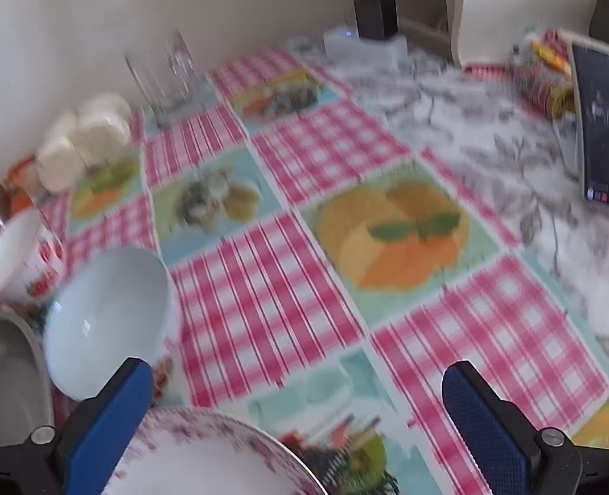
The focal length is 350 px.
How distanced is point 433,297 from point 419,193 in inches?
3.65

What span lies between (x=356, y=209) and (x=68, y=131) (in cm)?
40.6

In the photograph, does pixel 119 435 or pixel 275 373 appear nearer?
pixel 119 435

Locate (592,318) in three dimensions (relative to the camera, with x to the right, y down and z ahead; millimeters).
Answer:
(199, 47, 176)

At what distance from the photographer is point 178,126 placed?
0.428 m

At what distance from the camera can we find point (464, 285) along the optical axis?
0.216 m

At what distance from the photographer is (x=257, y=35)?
0.530 m

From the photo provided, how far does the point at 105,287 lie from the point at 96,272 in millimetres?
13

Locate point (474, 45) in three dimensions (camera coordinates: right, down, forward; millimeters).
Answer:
(225, -266, 364)

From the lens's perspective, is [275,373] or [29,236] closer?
[275,373]

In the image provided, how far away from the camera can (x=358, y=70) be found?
413 mm

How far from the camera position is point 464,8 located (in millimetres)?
315

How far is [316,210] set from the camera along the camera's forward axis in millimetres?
280

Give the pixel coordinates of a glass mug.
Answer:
(169, 80)

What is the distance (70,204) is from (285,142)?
292 mm

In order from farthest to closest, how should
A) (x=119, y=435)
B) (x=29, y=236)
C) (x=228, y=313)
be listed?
(x=29, y=236)
(x=228, y=313)
(x=119, y=435)

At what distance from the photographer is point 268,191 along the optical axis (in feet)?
1.003

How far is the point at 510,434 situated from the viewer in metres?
0.063
